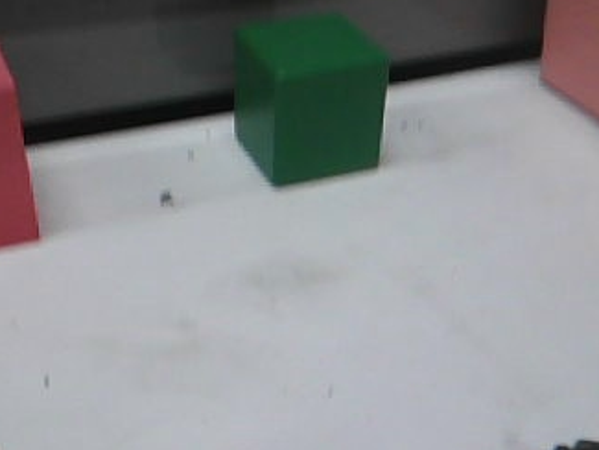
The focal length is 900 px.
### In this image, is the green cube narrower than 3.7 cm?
No.

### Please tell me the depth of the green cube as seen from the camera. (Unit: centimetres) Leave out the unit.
35.2

